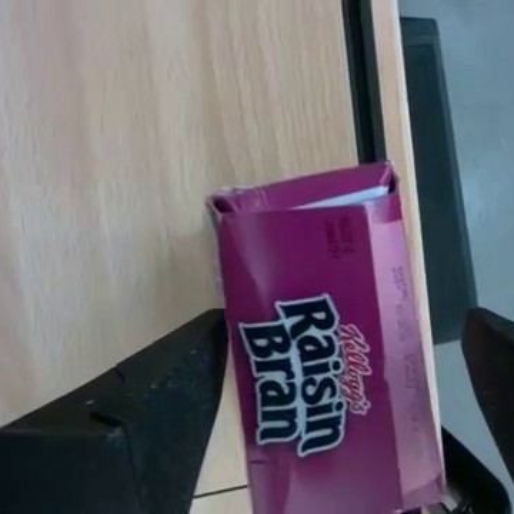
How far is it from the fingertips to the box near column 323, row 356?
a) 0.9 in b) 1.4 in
a
